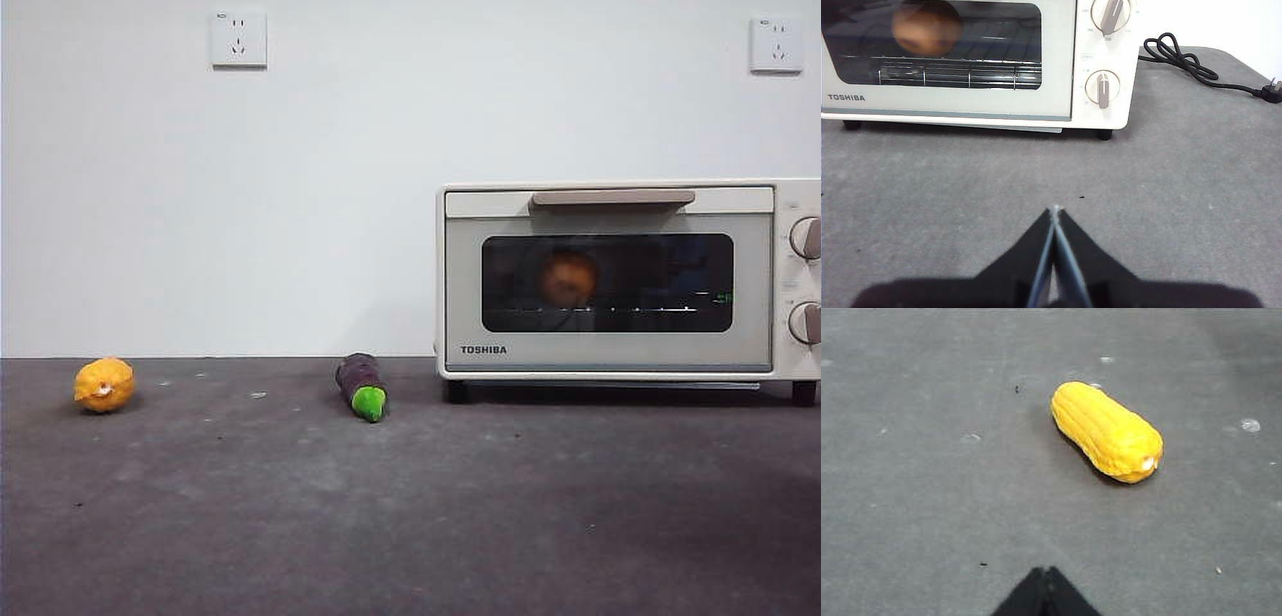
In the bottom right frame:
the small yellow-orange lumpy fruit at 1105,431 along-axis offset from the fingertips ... 25 centimetres
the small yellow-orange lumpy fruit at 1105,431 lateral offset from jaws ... 4 centimetres right
